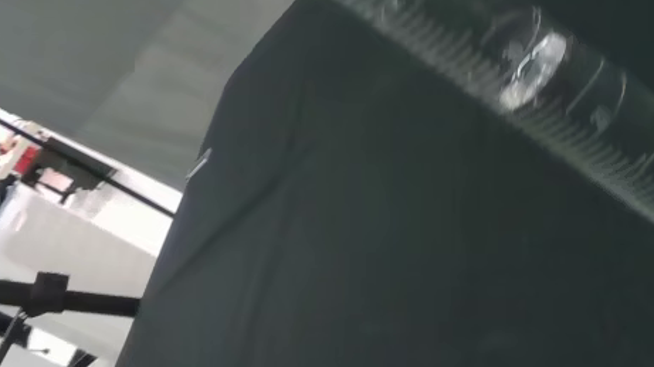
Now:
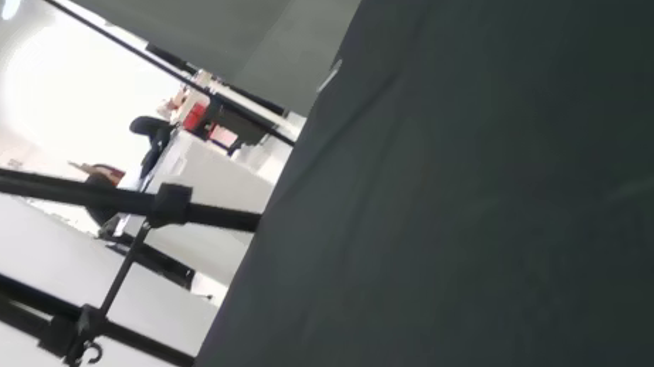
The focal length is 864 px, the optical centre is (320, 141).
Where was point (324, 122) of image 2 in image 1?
[198, 216]
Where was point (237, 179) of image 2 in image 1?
[81, 230]
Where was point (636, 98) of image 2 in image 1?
[488, 262]
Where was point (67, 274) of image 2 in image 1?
out of view
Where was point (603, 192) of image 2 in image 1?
[468, 339]
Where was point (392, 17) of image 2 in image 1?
[262, 119]
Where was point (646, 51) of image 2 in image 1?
[493, 223]
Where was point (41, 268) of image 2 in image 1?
out of view
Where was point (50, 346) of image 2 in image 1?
out of view
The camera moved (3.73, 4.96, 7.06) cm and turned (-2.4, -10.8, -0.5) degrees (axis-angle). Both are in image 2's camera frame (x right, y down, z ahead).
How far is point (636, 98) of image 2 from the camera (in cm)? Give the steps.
In image 1: (488, 262)
Lens distortion: small
Without the rotation = (488, 262) rotated by (2.4, 10.8, 0.5) degrees = (663, 233)
Parallax in y = 233 - 98 = 135 px
Pixels from centre = 233 - 141 = 92 px
Depth = (focal length * move down - pixels from centre * move ahead) / parallax = (864 * 4.96 - 92 * 7.06) / 135 = (4285.44 - 649.52) / 135 = 3635.92 / 135 = 26.9 cm
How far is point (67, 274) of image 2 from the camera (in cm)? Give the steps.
In image 1: out of view, so can't triangulate
Depth ≈ 241.5 cm
